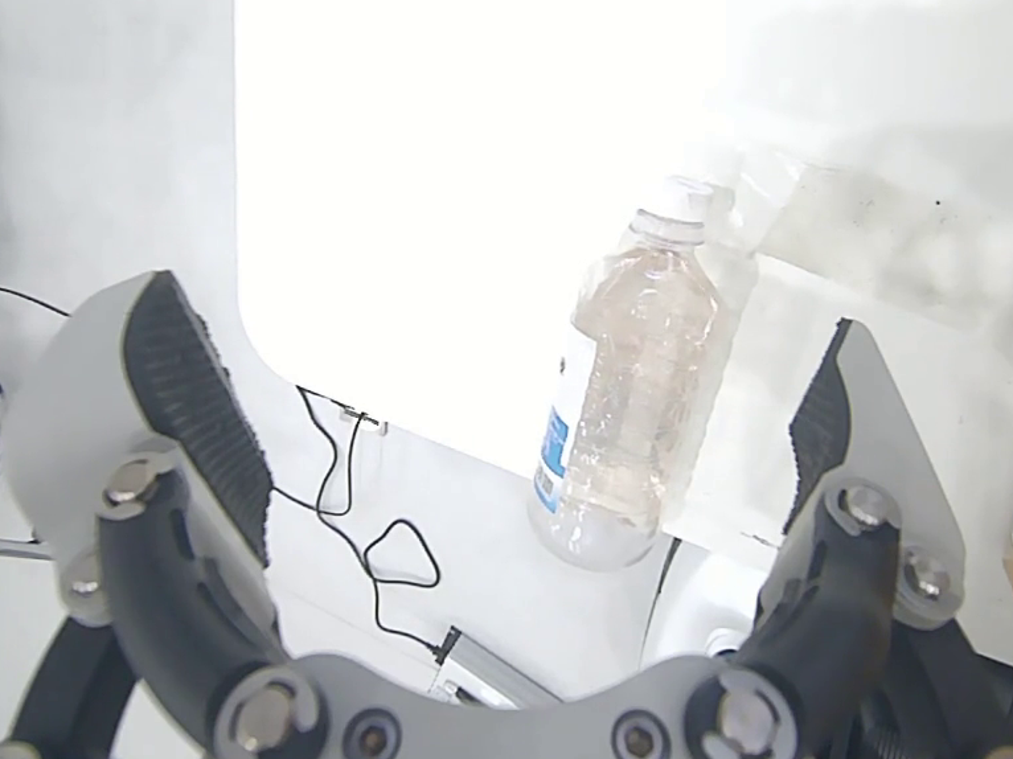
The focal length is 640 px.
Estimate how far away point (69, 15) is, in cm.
124.4
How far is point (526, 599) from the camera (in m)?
1.186
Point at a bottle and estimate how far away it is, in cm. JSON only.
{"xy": [632, 369], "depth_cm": 27.8}
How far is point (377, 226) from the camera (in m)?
0.360
